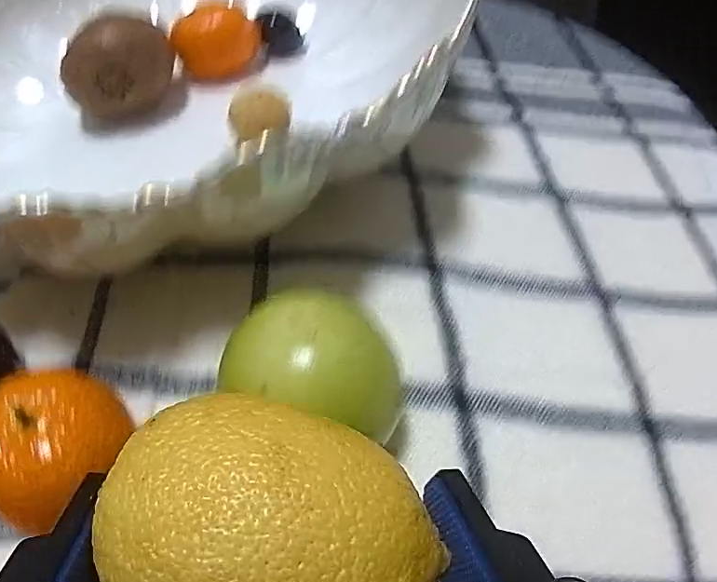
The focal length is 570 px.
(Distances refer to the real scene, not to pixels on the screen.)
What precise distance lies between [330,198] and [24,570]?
0.588 ft

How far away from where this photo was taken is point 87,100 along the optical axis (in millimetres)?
231

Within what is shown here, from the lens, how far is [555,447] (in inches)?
6.16

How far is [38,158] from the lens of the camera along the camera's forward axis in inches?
9.46

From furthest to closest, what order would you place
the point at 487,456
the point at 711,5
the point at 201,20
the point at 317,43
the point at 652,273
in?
the point at 711,5
the point at 317,43
the point at 201,20
the point at 652,273
the point at 487,456

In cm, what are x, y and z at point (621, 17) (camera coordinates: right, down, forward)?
(36.8, -37.0, 65.9)

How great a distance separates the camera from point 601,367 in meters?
0.175

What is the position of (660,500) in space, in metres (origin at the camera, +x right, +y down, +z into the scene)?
(0.091, 0.058, 0.144)

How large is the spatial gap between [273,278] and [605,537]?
0.136m

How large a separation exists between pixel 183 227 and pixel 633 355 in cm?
14.9

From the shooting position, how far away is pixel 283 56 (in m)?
0.286

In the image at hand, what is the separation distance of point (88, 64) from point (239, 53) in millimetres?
75

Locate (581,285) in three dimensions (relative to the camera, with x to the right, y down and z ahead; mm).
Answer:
(81, -3, 198)

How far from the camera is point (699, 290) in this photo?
0.198 meters

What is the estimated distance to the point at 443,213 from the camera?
22.1cm

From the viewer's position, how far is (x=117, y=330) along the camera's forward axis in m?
0.183

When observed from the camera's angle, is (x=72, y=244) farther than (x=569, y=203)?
No

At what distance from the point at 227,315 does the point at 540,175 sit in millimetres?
146

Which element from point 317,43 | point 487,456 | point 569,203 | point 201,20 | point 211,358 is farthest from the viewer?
point 317,43

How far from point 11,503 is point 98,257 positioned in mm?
74

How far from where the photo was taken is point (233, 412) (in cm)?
9.8

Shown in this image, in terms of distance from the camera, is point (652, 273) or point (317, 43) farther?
point (317, 43)

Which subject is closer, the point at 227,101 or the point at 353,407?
the point at 353,407
